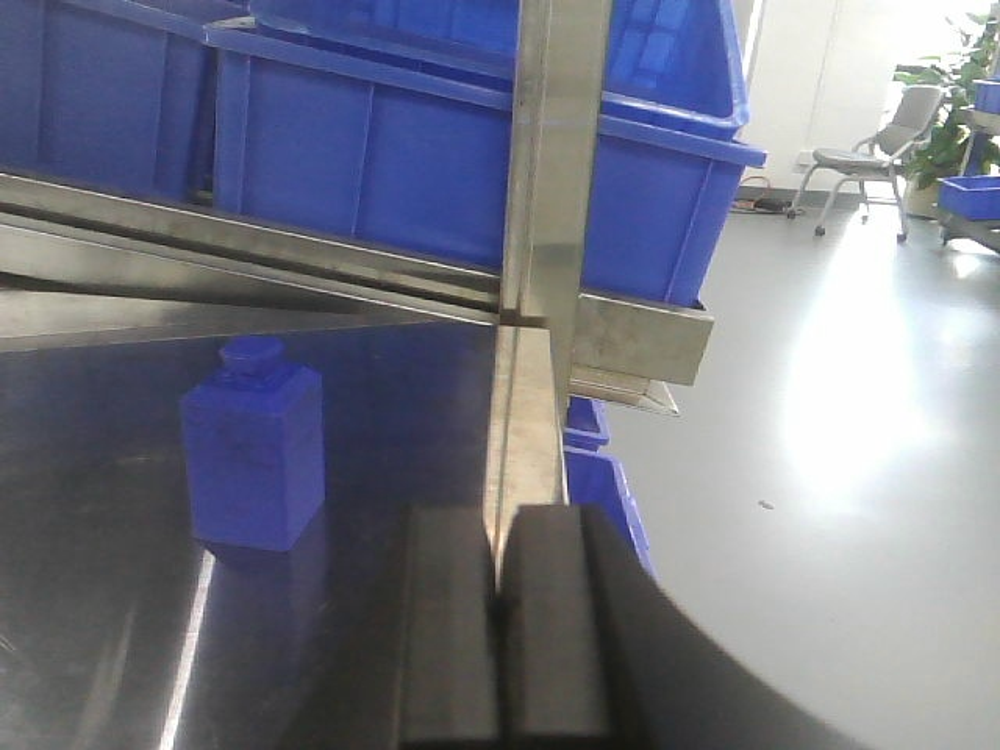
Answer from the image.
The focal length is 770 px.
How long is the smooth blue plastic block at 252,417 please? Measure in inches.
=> 3.6in
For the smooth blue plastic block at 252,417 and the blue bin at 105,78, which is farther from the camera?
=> the blue bin
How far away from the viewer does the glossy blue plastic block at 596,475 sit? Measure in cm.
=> 124.0cm
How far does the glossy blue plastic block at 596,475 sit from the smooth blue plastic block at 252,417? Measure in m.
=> 0.980m
